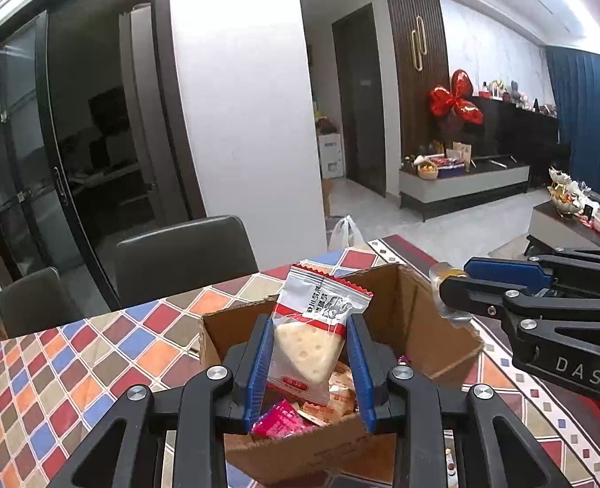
Given the point at (x=161, y=367) and the point at (x=158, y=105), return the one closer to the camera. Answer: the point at (x=161, y=367)
what is distance of the point at (x=193, y=193) to the camera
[m] Answer: 1.20 metres
As seen in the photo, which lies farther from the camera: the point at (x=262, y=181) or the point at (x=469, y=218)? Answer: the point at (x=469, y=218)
What depth would a depth sensor at the camera report for the point at (x=311, y=69) (m)? Answer: 3.48 metres
is the camera less than 1.5 metres away from the point at (x=323, y=106)
Write 1 for yes and 0 for no. Answer: 0
distance from the point at (x=193, y=193) to the point at (x=262, y=181) (m)? Answer: 0.34 metres
